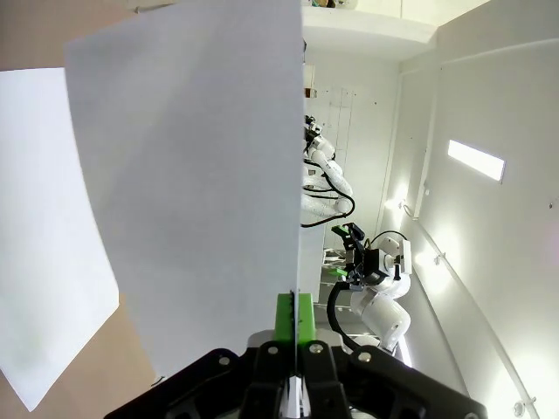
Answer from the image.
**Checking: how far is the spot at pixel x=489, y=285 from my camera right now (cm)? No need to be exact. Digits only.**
232

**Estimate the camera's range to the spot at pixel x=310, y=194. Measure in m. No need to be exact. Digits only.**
2.44

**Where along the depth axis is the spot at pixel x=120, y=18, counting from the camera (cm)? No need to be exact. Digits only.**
29

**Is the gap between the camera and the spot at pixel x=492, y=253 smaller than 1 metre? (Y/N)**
N

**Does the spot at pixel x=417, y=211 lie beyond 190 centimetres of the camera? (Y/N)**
Y

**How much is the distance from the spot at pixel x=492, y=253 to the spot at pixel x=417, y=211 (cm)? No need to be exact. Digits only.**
162

